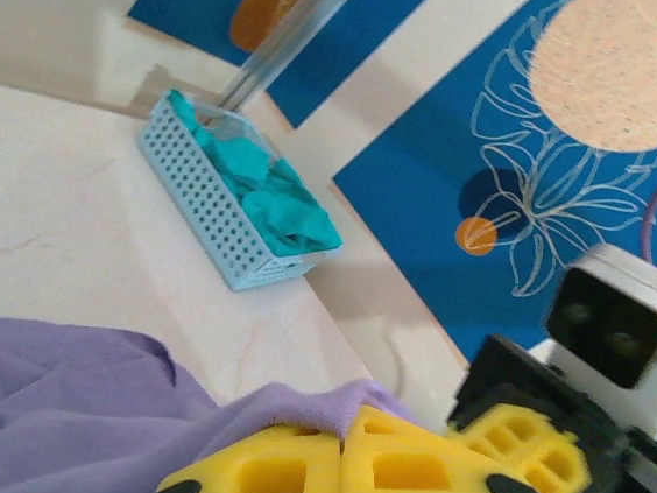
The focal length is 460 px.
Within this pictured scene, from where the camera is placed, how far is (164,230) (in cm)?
57.7

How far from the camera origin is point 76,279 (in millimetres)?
433

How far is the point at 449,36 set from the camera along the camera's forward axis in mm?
706

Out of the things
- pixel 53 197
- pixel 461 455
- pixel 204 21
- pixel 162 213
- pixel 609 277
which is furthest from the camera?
pixel 204 21

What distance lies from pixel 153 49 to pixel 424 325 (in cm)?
58.3

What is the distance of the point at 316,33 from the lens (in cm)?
79.0

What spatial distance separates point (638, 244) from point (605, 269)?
0.52 metres

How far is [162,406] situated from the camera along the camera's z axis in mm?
401

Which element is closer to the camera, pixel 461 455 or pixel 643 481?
pixel 461 455

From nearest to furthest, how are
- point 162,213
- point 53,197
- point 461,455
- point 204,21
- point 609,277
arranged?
point 461,455
point 609,277
point 53,197
point 162,213
point 204,21

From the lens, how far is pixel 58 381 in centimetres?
32.6

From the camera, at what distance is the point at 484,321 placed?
28.17 inches

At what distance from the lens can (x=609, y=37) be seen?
62.1 centimetres

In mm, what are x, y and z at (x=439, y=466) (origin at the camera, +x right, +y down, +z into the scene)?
(17, 34, 69)

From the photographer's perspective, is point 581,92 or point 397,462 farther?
point 581,92

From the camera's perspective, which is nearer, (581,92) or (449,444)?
(449,444)

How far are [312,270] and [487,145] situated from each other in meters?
0.36

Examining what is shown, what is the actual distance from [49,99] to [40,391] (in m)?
0.41

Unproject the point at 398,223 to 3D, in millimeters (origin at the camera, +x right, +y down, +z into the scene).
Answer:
(117, -38, 758)

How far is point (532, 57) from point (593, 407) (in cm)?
60.9

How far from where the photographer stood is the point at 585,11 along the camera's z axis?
2.067 ft

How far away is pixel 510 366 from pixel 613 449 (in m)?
0.05

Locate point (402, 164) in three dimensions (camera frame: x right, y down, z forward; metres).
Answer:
(0.121, -0.133, 0.749)
